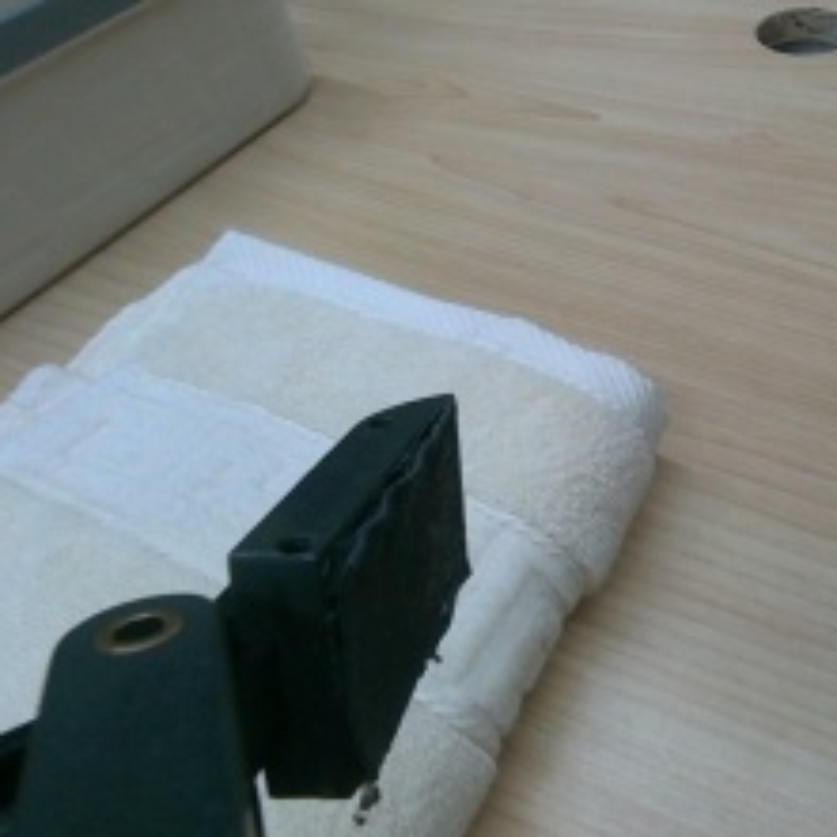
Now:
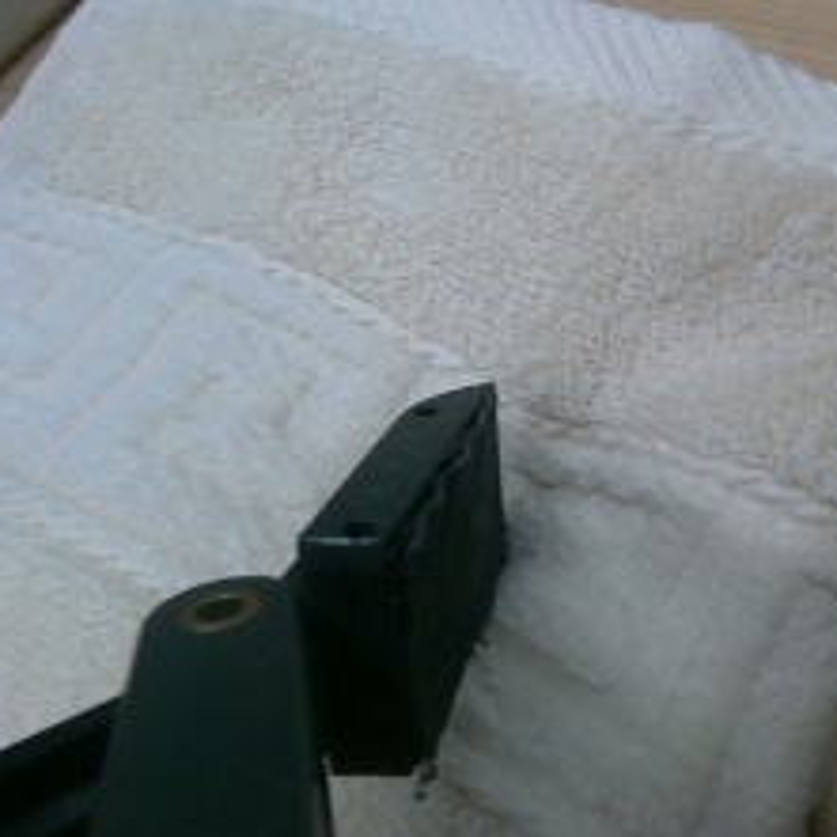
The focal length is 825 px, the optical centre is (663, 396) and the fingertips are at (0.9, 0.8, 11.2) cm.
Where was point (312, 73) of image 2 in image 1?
[311, 323]
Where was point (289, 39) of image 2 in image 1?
[301, 307]
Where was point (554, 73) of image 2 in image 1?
[441, 330]
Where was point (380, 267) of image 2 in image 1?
[329, 417]
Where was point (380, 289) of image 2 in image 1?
[327, 427]
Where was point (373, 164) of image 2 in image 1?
[336, 368]
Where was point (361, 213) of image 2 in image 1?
[325, 392]
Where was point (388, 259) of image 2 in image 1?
[335, 413]
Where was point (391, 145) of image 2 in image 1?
[348, 359]
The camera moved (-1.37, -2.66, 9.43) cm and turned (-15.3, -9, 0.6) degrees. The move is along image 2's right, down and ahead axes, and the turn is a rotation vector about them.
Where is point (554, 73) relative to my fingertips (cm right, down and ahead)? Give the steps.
In image 1: (441, 330)
Lens distortion: too large to triangulate
Depth: about 10.6 cm
Right of the camera = (x - centre x) * depth / focal length = (554 - 663) * 10.6 / 825 = -1.4 cm
Down from the camera = (y - centre y) * depth / focal length = (73 - 396) * 10.6 / 825 = -4.2 cm
Offset = (right, down, depth) - fingertips = (-1.4, -4.2, 10.6) - (0.9, 0.8, 11.2) = (-2.3, -5.0, -0.6) cm
Is that point where the fingertips would close? no
